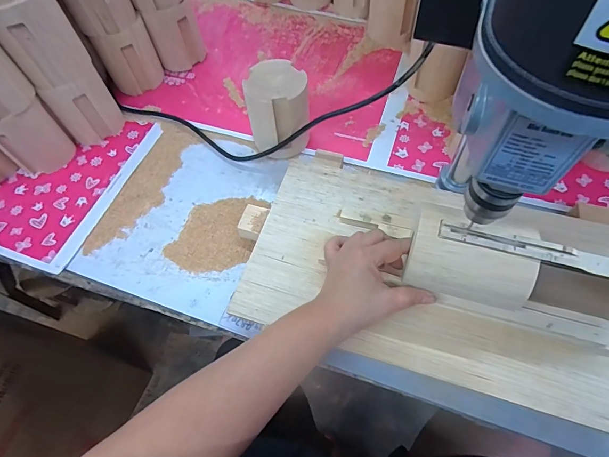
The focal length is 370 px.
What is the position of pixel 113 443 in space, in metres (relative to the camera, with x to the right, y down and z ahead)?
(-0.128, 0.145, 0.250)

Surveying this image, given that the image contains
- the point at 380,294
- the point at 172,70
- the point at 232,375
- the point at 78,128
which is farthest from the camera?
the point at 172,70

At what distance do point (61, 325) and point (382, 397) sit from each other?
0.985 meters

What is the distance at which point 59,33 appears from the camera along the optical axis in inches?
17.34

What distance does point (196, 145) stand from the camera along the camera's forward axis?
53.8 cm

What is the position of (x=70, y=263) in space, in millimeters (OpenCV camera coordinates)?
(-288, 43, 455)

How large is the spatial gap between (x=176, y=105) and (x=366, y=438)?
0.892 m

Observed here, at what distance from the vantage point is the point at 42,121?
0.493 meters

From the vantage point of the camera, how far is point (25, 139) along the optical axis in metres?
0.489

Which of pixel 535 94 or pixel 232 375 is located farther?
pixel 232 375

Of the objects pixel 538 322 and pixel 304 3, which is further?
pixel 304 3

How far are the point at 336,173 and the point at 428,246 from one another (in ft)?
0.600

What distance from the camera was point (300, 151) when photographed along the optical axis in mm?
521

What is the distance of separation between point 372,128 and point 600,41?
0.423 m

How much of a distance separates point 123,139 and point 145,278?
238 mm

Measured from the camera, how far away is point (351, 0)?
0.635 metres

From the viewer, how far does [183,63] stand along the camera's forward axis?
61.4 centimetres

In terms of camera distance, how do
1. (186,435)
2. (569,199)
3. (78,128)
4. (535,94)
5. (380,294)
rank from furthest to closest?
1. (78,128)
2. (569,199)
3. (380,294)
4. (186,435)
5. (535,94)

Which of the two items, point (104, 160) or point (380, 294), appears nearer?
point (380, 294)

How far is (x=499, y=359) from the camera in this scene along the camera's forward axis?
1.133ft

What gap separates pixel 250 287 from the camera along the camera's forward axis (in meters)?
0.397

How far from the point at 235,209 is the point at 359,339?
0.228m

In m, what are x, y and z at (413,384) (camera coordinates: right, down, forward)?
(0.112, 0.160, 0.382)
